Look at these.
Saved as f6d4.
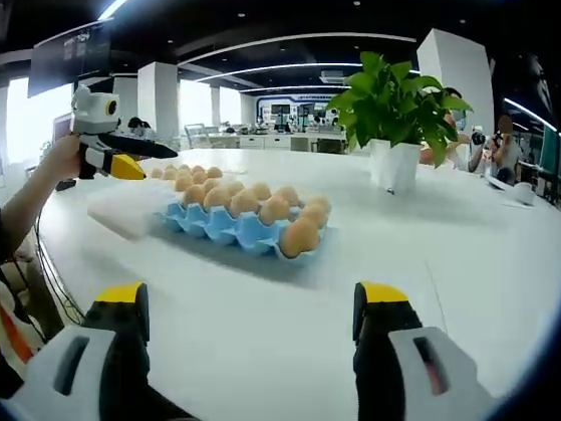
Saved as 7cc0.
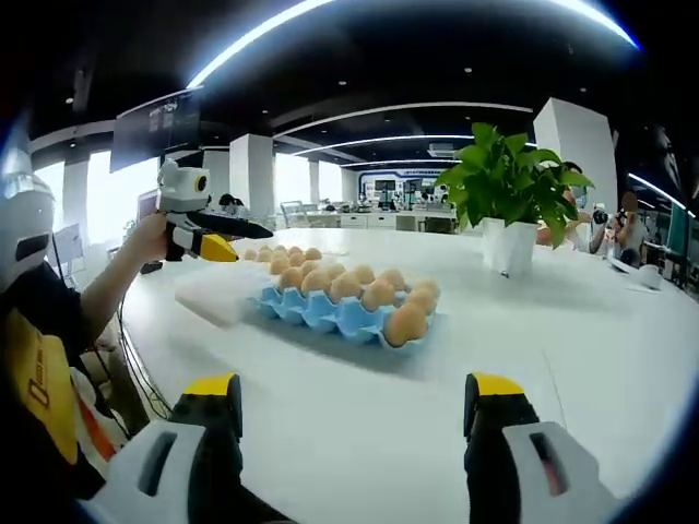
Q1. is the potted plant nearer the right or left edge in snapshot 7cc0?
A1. right

